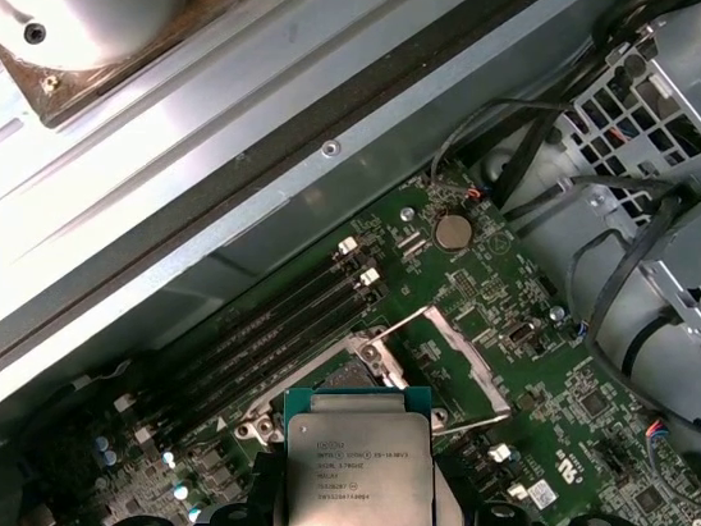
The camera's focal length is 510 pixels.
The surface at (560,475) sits 279 mm from the camera.
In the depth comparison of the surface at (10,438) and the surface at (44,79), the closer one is the surface at (10,438).
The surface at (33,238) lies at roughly 299 mm from the camera.
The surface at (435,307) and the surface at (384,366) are 44 mm apart.
